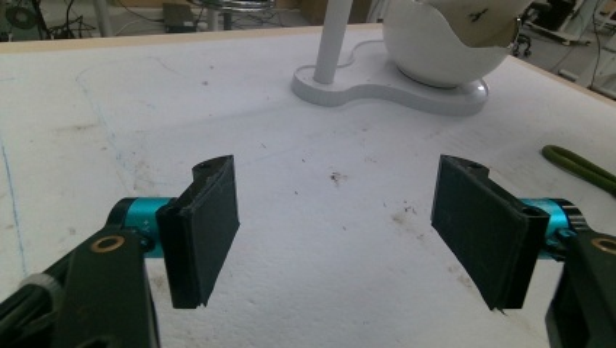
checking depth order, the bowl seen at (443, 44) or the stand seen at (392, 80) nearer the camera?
The bowl is nearer the lens.
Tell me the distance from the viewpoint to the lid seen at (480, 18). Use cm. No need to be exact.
Its depth is about 29 centimetres.
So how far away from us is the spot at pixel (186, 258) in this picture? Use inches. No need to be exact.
Depth: 3 inches.
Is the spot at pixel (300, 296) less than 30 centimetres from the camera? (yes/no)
yes
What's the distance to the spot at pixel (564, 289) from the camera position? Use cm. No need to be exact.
Roughly 7 centimetres.
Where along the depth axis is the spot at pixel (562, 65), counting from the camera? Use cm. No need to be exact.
It's 270 centimetres away.
